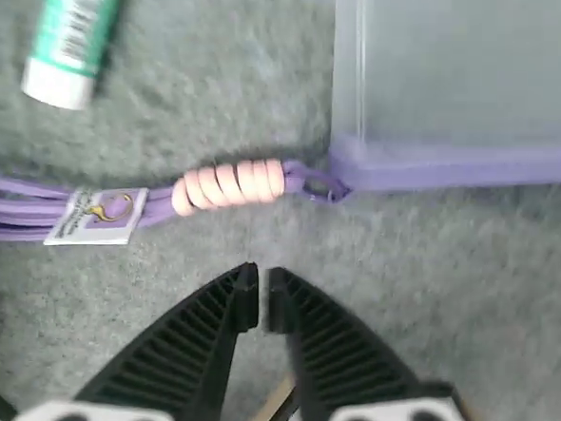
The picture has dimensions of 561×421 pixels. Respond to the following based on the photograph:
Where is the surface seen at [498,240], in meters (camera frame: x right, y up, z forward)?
(0.086, -0.012, 0.167)

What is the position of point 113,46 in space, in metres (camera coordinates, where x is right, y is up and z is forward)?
(-0.060, 0.059, 0.157)

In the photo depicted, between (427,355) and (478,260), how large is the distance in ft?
0.16

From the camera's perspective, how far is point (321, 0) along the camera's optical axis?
14.7 centimetres

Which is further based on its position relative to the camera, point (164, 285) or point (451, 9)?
point (164, 285)

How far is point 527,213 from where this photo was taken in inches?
6.40

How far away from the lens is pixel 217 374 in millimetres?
97

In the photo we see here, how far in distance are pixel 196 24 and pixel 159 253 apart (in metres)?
0.09

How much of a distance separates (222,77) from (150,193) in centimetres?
5.3

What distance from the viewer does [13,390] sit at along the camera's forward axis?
0.21 meters

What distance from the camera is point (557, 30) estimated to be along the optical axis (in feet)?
0.47

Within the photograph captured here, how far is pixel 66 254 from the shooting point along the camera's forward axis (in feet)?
0.60

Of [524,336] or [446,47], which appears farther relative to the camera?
[524,336]

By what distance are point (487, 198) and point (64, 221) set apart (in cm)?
16.4

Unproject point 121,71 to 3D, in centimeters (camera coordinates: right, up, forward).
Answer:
(-5.8, 5.1, 16.0)

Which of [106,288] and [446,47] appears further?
[106,288]

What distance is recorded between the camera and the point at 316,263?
176 millimetres

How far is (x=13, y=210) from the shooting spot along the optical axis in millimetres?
170

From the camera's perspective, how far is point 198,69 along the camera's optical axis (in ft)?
0.52

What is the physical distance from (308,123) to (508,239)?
0.09m

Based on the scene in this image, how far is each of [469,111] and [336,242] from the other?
0.07 meters
